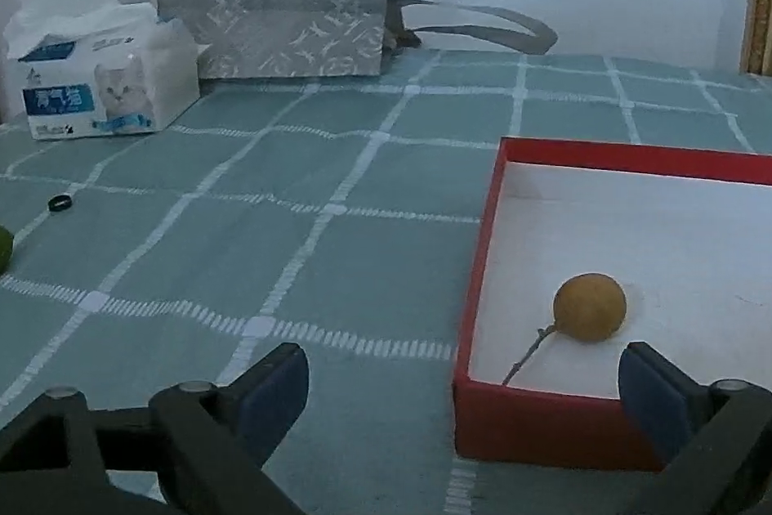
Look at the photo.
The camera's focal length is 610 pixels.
Q1. With the tissue pack in the right hand and the brownish round fruit @ (586, 306) in the left, each pinched across its width, which hand has the smaller gap between its fingers, right arm or left arm?
a. left arm b. right arm
A1. a

Q2. Suppose the camera faces due south. Is the brownish round fruit @ (586, 306) on the west or east side of the tissue pack?
a. east b. west
A2. b

Q3. Sorting detections by x descending, would the tissue pack come before or after an object sitting exactly at the image centre?
a. after b. before
A3. a

Q4. Which item needs a wide doorway for the arm to carry it through, the tissue pack or the brownish round fruit @ (586, 306)?
a. the brownish round fruit b. the tissue pack
A4. b

Q5. If I poke the brownish round fruit @ (586, 306) on its left side, will it slide toward the centre of the photo?
a. yes b. no
A5. b

Q6. Suppose someone stood far beyond both objects, looking straight back toward the camera. Which would be farther from them, the tissue pack or the brownish round fruit @ (586, 306)?
a. the brownish round fruit b. the tissue pack
A6. a

